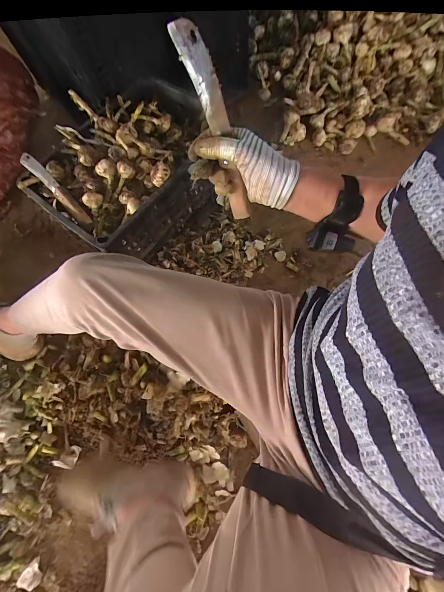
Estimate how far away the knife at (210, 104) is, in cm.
34.5
